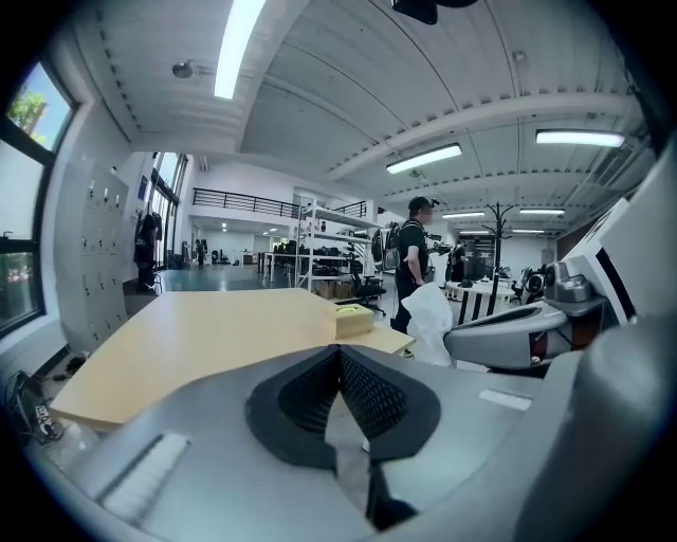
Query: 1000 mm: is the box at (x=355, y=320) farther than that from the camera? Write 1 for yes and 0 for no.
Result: 0
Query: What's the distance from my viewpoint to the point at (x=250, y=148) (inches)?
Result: 83.4 in.
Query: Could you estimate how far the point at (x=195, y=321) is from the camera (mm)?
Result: Somewhere near 487 mm.
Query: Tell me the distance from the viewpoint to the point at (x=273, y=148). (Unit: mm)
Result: Looks like 2274 mm.
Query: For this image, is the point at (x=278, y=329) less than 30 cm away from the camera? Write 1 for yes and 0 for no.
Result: 0
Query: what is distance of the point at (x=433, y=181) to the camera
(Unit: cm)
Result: The depth is 310.3 cm.
